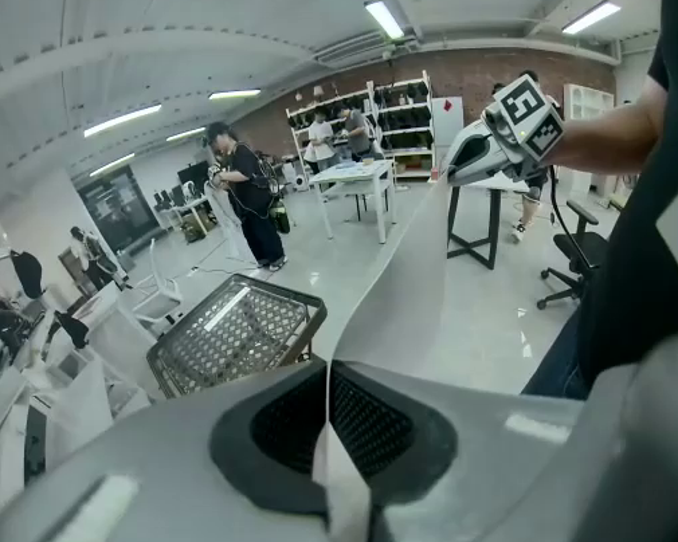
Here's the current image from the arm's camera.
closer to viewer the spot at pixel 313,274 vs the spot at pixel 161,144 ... The spot at pixel 313,274
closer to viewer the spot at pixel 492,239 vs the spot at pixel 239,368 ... The spot at pixel 239,368
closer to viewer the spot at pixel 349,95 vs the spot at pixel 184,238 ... The spot at pixel 349,95
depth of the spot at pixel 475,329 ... 118 cm
